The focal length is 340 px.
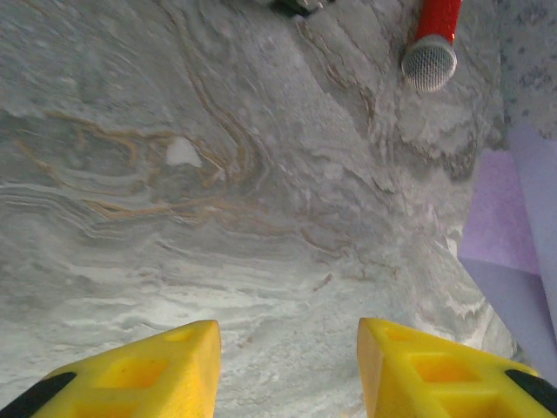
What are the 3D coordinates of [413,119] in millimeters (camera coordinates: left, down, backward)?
(-146, -100, -379)

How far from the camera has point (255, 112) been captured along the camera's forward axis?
0.782ft

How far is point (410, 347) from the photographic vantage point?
0.236ft

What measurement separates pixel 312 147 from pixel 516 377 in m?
0.228

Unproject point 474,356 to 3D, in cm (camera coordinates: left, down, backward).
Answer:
(-3.9, 3.0, -6.8)

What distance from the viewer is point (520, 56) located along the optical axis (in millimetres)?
610

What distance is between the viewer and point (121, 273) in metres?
0.177

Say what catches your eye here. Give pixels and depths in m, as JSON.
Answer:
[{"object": "lilac paper", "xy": [513, 244], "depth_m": 0.260}]

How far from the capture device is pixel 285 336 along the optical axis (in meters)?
0.248

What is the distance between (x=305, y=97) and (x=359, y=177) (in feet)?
0.291

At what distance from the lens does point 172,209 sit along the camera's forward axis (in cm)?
19.7

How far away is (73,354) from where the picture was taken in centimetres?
16.2

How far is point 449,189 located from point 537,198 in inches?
7.17

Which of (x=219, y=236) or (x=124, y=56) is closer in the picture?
(x=124, y=56)

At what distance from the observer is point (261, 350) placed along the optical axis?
0.766 ft

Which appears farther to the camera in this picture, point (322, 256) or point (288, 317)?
point (322, 256)

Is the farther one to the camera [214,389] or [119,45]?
[119,45]
